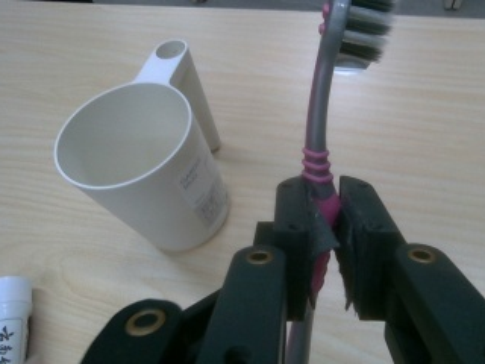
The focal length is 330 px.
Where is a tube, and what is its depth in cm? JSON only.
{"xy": [3, 311], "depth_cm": 20.1}
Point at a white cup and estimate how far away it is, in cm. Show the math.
Location: (132, 155)
Endpoints: (109, 90), (217, 229)
Apparent span = sqrt((217 - 109)**2 + (229 - 90)**2) = 176 px
Real span ~ 11.2 cm
Distance = focal length * real span / apparent span = 330 * 11.2 / 176 = 21.0 cm
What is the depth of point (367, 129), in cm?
28.7
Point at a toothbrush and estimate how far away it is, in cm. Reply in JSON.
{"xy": [358, 18], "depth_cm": 9.1}
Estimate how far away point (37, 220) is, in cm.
27.0
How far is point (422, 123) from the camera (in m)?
0.28
